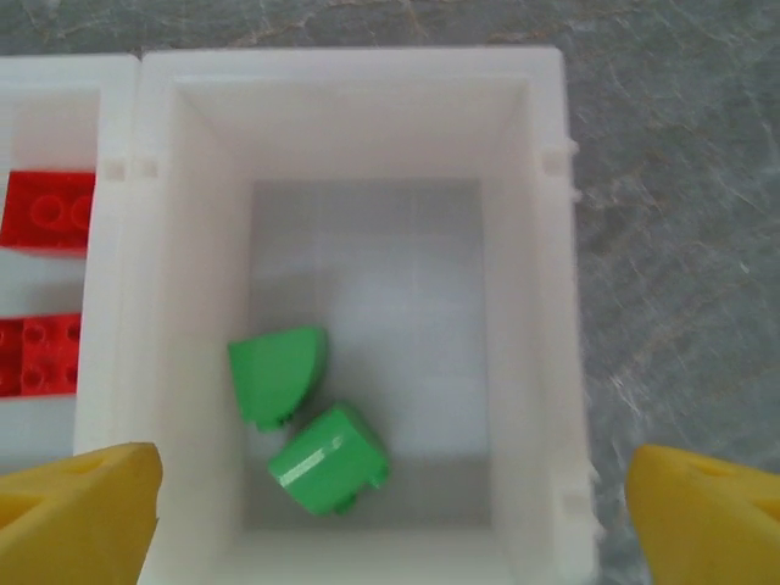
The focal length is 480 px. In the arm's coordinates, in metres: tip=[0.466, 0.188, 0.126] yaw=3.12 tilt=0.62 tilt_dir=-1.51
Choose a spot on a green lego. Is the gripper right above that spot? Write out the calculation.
Green lego: pixel (277, 368)
Where the gripper would land: (409, 415)
Error right in the image ≈ -0.044 m
Error up in the image ≈ 0.018 m
Image right, in the arm's axes = (cos(yaw), sin(yaw)) = (cos(3.12), sin(3.12)) = (-1.000, 0.022)
Image up, in the arm's axes = (-sin(yaw), cos(yaw)) = (-0.022, -1.000)
Move = error right × image right + error up × image up = -0.044 × (-1.000, 0.022) + 0.018 × (-0.022, -1.000) = (0.044, -0.019) m
Target = tip + move = (0.466, 0.188) + (0.044, -0.019) = (0.510, 0.169) m
Distance to move = √(0.044² + (-0.019)²) = 0.048 m
Lined up (within 0.02 m)? 0.048 ≥ 0.02, so no
